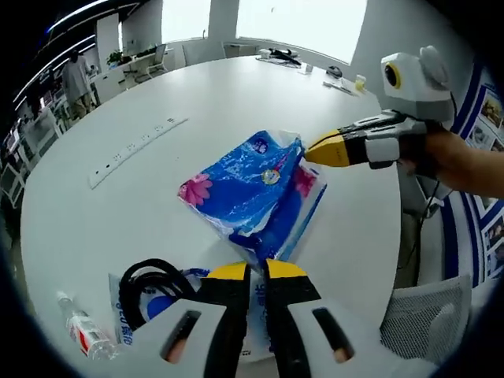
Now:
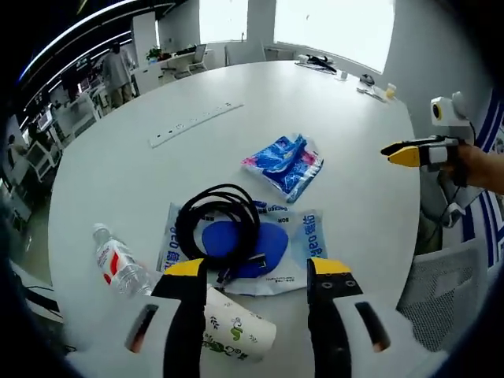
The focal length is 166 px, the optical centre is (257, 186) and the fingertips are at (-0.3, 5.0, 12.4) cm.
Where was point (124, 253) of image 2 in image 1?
[88, 329]
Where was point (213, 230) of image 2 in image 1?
[155, 304]
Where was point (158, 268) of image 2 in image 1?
[119, 341]
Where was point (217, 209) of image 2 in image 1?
[154, 281]
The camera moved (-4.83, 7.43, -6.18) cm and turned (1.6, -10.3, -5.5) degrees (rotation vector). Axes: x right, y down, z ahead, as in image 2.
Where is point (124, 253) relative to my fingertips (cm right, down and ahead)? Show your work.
Match in image 1: (88, 329)
Lens distortion: too large to triangulate
Depth by eye ≈ 14.5 cm
Right of the camera ≈ -16.5 cm
Down from the camera ≈ 8.3 cm
Offset = (right, down, depth) - fingertips = (-16.5, 8.3, 14.5) - (-0.3, 5.0, 12.4) = (-16.2, 3.3, 2.1) cm
Between the fingers? no
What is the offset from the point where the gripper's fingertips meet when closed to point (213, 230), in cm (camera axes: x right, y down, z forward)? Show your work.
Match in image 1: (155, 304)
Lens distortion: too large to triangulate
Depth by eye ≈ 20.6 cm
Right of the camera ≈ -5.7 cm
Down from the camera ≈ 5.7 cm
Offset = (right, down, depth) - fingertips = (-5.7, 5.7, 20.6) - (-0.3, 5.0, 12.4) = (-5.4, 0.7, 8.2) cm
Between the fingers? no
